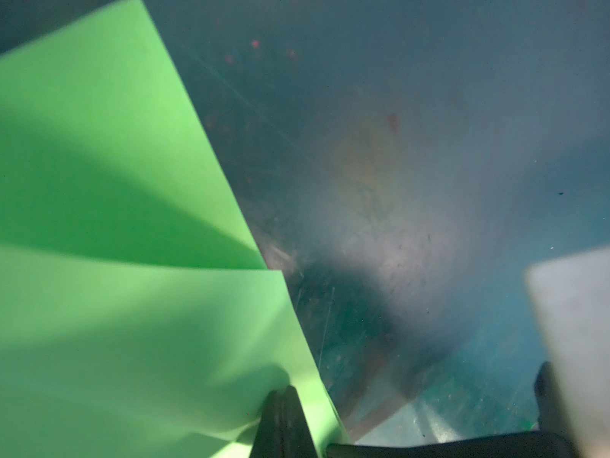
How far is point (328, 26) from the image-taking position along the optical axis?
0.077m

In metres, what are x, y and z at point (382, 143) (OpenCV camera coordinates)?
(0.027, -0.028, 0.096)

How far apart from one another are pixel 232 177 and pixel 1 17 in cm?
5.1

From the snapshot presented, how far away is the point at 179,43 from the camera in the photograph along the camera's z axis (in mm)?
59

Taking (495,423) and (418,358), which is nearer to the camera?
(418,358)

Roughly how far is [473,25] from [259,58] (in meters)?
0.090

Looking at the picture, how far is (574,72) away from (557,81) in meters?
0.017

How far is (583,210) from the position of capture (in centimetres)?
20.0

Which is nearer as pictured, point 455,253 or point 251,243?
point 251,243

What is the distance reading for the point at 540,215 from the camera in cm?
16.9

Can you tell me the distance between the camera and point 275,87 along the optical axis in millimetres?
73

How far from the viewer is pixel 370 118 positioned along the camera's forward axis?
9.1cm

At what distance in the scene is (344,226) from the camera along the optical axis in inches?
3.73

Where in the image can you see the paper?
[86, 221]

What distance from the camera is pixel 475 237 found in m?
0.139

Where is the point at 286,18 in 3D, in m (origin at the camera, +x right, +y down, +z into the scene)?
(-0.005, -0.053, 0.071)

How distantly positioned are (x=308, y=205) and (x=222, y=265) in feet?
0.108

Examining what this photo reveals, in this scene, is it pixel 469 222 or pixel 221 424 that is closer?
pixel 221 424
